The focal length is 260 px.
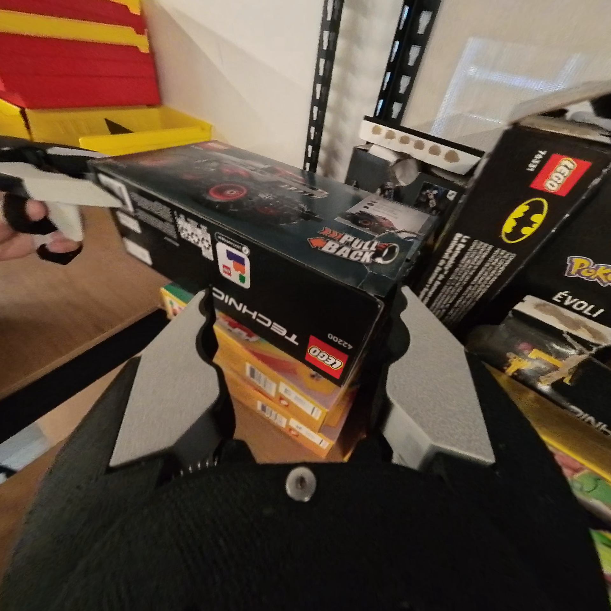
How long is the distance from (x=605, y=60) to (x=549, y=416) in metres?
0.40

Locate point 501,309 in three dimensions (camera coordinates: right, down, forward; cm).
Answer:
(13.1, 0.2, 17.2)

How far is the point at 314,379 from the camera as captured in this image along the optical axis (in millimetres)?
198

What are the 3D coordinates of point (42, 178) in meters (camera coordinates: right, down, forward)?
(-0.204, -0.098, 0.199)

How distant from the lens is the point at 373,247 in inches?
6.40

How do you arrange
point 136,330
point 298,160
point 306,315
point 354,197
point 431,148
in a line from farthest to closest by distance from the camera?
1. point 298,160
2. point 136,330
3. point 431,148
4. point 354,197
5. point 306,315

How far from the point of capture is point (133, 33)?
0.54 meters

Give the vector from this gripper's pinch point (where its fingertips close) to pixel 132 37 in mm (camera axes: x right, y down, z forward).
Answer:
(-365, -555, 391)

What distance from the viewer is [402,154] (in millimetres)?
296

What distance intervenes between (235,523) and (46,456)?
0.903 ft

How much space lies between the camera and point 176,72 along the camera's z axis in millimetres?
590

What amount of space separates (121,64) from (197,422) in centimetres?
82.0

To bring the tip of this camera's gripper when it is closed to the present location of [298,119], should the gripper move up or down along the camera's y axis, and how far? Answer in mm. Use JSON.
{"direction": "up", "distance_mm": 338}

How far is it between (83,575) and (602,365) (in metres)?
0.23

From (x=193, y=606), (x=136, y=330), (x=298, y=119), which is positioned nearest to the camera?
(x=193, y=606)

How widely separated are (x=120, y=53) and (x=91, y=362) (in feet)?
2.17

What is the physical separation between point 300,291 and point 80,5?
2.452ft

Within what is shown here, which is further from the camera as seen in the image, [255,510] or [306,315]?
[306,315]

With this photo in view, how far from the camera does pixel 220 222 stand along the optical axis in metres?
0.16

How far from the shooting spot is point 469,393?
7.2cm

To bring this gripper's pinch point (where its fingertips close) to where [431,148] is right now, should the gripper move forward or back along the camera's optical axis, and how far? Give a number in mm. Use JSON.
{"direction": "forward", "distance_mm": 124}

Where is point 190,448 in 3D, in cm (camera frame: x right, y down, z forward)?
(-2.9, 3.6, 6.4)

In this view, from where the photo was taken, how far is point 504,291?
165 millimetres

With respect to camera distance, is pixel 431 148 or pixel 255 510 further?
pixel 431 148

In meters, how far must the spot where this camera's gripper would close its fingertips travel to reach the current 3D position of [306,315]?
0.02

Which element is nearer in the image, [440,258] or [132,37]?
[440,258]

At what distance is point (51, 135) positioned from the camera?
0.55m
